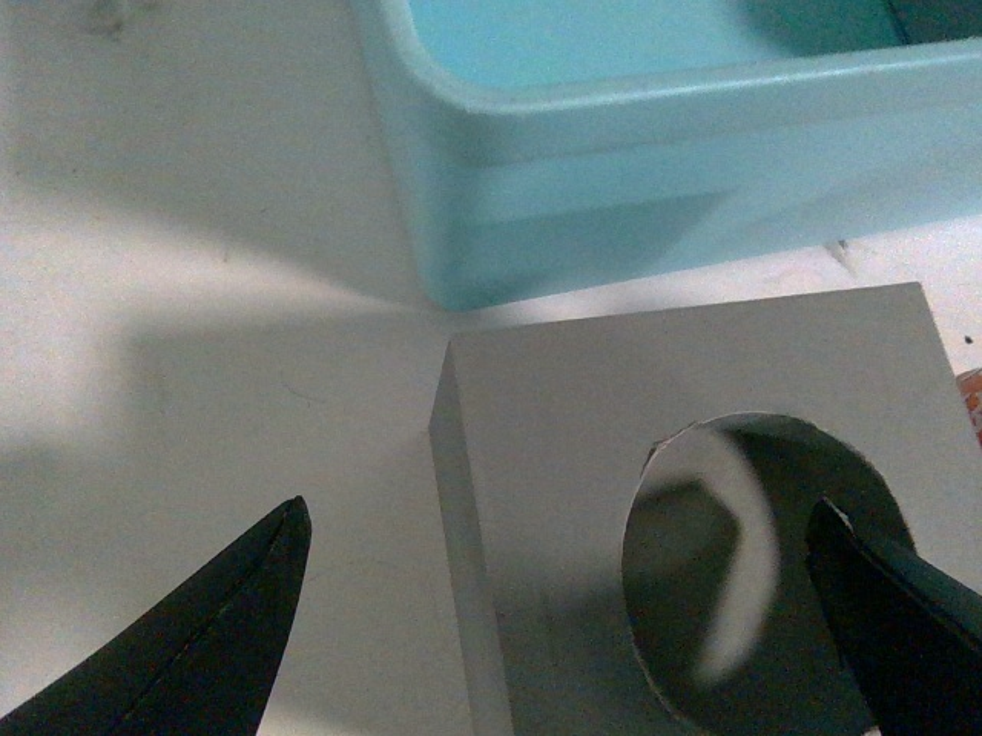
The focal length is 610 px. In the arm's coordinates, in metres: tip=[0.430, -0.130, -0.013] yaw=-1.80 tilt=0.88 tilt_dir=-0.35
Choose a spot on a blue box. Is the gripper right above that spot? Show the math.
Blue box: pixel (612, 169)
Going straight down, the gripper lands at: (543, 505)
Gap right in the image ≈ 0.010 m
Gap up in the image ≈ 0.059 m
Image right, in the arm's axes = (cos(yaw), sin(yaw)) = (cos(-1.80), sin(-1.80)) = (-0.227, -0.974)
Image up, in the arm's axes = (-sin(yaw), cos(yaw)) = (0.974, -0.227)
Move = gap right × image right + gap up × image up = 0.010 × (-0.227, -0.974) + 0.059 × (0.974, -0.227) = (0.055, -0.023) m
Target = tip + move = (0.430, -0.130) + (0.055, -0.023) = (0.485, -0.153) m
Distance to move = √(0.055² + (-0.023)²) = 0.060 m
Lined up (within 0.02 m)? 0.060 ≥ 0.02, so no
